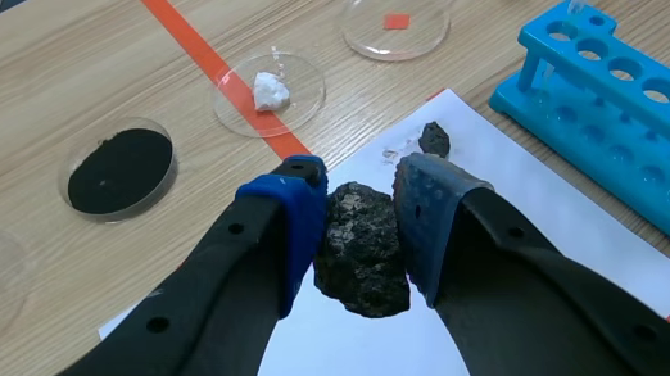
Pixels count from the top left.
Quick question, how long is the mineral, in cm? Round it. Answer: Roughly 4 centimeters
What width must the gripper clear to close on the mineral, in cm? Round it. Answer: Roughly 2 centimeters
Say the depth of the mineral. [cm] Round it. Answer: Roughly 13 centimeters
